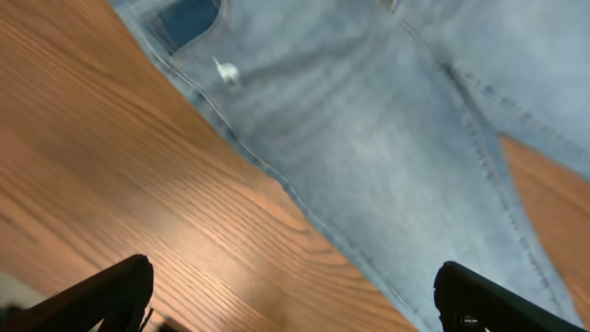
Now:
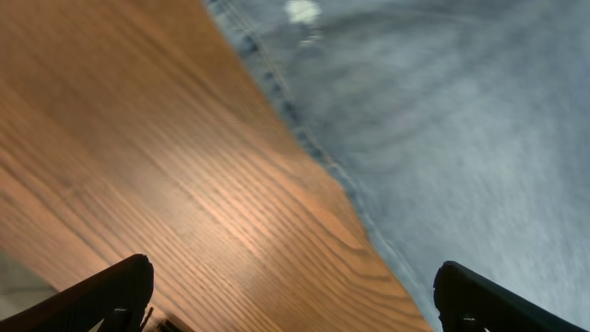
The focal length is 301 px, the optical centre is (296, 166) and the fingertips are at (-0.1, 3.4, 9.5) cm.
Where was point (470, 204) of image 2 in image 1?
[370, 179]
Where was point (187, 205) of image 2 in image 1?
[170, 217]
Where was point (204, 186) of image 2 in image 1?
[180, 201]
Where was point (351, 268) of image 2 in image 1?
[302, 247]
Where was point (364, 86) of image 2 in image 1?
[274, 110]
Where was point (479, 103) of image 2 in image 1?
[351, 109]
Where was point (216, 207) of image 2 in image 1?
[191, 215]
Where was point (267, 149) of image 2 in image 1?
[221, 165]
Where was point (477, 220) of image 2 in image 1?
[380, 191]
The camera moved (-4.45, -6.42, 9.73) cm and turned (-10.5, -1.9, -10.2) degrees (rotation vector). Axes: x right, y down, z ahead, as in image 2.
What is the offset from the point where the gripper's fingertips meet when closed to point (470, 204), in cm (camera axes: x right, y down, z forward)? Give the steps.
Match in image 1: (370, 179)
Lens distortion: small
Corrected for the turn = (370, 179) rotated by (10.5, 1.9, 10.2) degrees = (382, 138)
Disparity in x = 382 - 470 = -88 px
Pixels from centre = 382 - 296 = 86 px
Depth = (focal length × move right - pixels from centre × move ahead) / disparity = (301 × (-4.45) - 86 × 9.73) / (-88) = (-1339.45 - 836.78) / (-88) = -2176.23 / (-88) = 24.7 cm
Right of the camera ≈ 14.5 cm
Down from the camera ≈ 3.1 cm
Offset = (right, down, depth) - fingertips = (14.5, 3.1, 24.7) - (-0.1, 3.4, 9.5) = (14.6, -0.3, 15.2) cm
If I closed now, would that point be between the fingertips? no
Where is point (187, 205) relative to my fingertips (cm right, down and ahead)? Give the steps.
Match in image 1: (170, 217)
Lens distortion: small
Corrected for the turn = (170, 217) rotated by (10.5, 1.9, 10.2) degrees = (180, 140)
Disparity in y = 140 - 205 = -65 px
Pixels from centre = 140 - 166 = -26 px
Depth = (focal length × move down - pixels from centre × move ahead) / disparity = (301 × (-6.42) - (-26) × 9.73) / (-65) = (-1932.42 - (-252.98)) / (-65) = -1679.44 / (-65) = 25.8 cm
Right of the camera = (x - centre x) × depth / focal length = (187 - 296) × 25.8 / 301 = -9.3 cm
Down from the camera = (y - centre y) × depth / focal length = (205 - 166) × 25.8 / 301 = 3.3 cm
Offset = (right, down, depth) - fingertips = (-9.3, 3.3, 25.8) - (-0.1, 3.4, 9.5) = (-9.2, -0.1, 16.3) cm
If I closed now, would that point be between the fingertips? no
